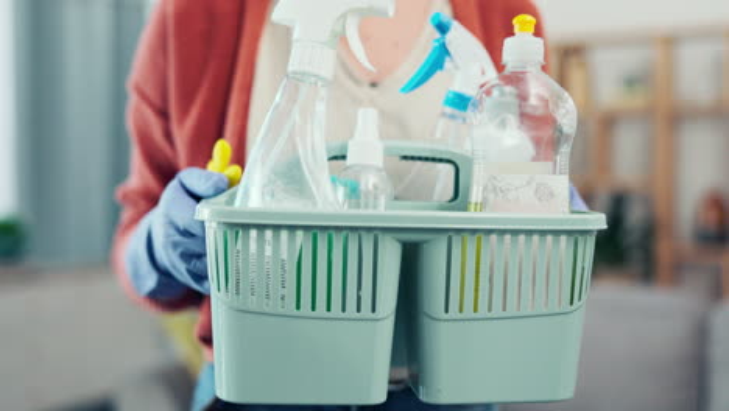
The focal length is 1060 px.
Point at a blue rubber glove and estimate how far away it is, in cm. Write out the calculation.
Pixel: (173, 238)
Endpoints: (151, 298), (200, 168)
Size in the image = sqrt((200 - 151)^2 + (298 - 168)^2) = 139 px
True size ≈ 11.7 cm
Depth = focal length * true size / size in the image = 1060 * 11.7 / 139 = 89.2 cm
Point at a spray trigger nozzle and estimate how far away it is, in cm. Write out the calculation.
Pixel: (357, 39)
Endpoints: (349, 14), (368, 69)
Size in the image = sqrt((368 - 349)^2 + (69 - 14)^2) = 58 px
True size ≈ 4.6 cm
Depth = focal length * true size / size in the image = 1060 * 4.6 / 58 = 84.1 cm
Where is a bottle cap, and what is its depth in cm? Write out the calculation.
Pixel: (366, 140)
Endpoints: (365, 164), (368, 108)
Size in the image = sqrt((368 - 365)^2 + (164 - 108)^2) = 56 px
True size ≈ 4.5 cm
Depth = focal length * true size / size in the image = 1060 * 4.5 / 56 = 85.2 cm
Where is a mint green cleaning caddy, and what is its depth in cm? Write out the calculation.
Pixel: (351, 298)
Endpoints: (214, 301), (584, 298)
Size in the image = sqrt((584 - 214)^2 + (301 - 298)^2) = 370 px
True size ≈ 28.0 cm
Depth = focal length * true size / size in the image = 1060 * 28.0 / 370 = 80.2 cm
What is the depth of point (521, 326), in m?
0.812
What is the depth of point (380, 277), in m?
0.784
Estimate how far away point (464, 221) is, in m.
0.773
